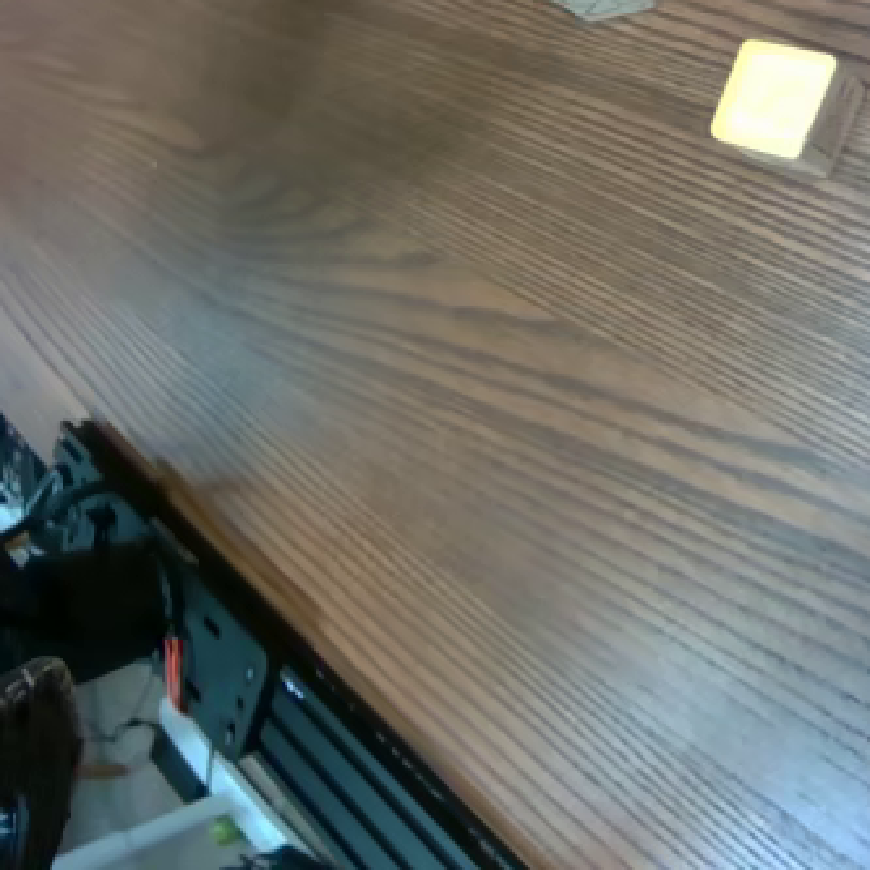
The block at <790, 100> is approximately 0.038 m in width.
